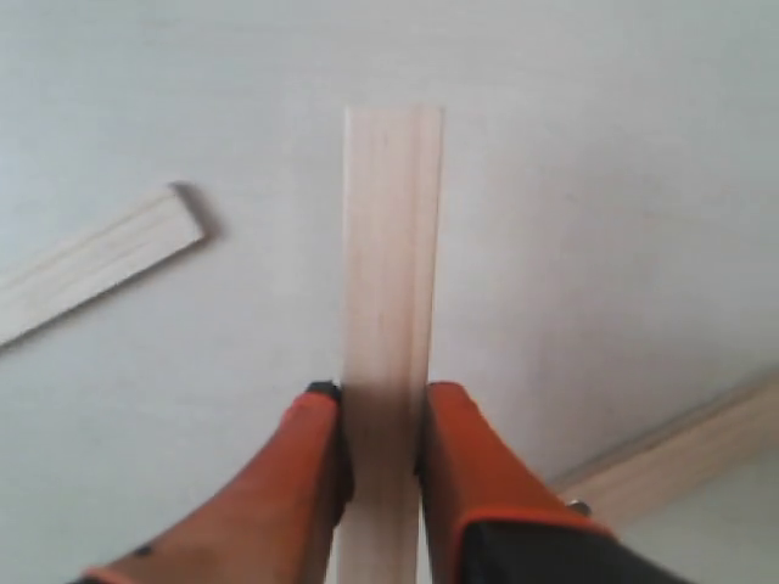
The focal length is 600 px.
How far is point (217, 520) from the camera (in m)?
0.07
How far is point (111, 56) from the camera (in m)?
0.16
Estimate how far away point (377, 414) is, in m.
0.10
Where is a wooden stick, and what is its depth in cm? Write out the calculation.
Position in the image: (90, 264)
Opposite edges: (75, 239), (103, 291)
Size in the image = √((103 - 75)² + (291 - 239)²) = 59 px
Real size ≈ 1.6 cm
Depth = focal length · real size / size in the image = 600 · 1.6 / 59 = 16.3 cm
